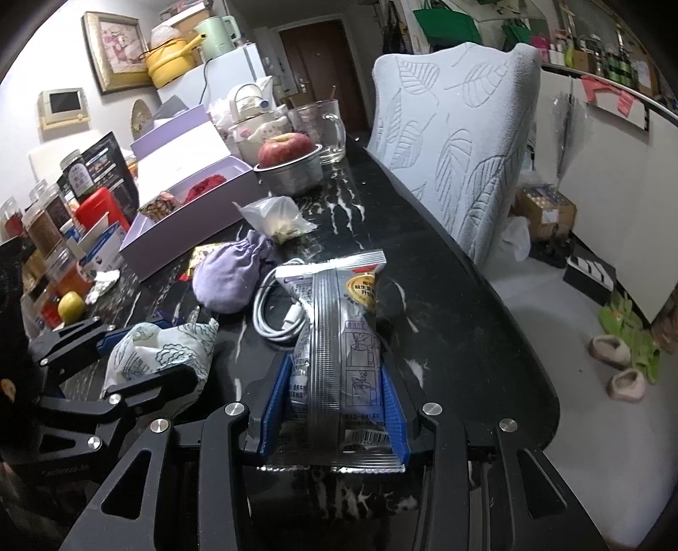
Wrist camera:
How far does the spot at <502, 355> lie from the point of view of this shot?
Approx. 128 millimetres.
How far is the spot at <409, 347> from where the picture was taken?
Approx. 150 millimetres.
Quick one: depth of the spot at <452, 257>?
Approx. 195 millimetres.
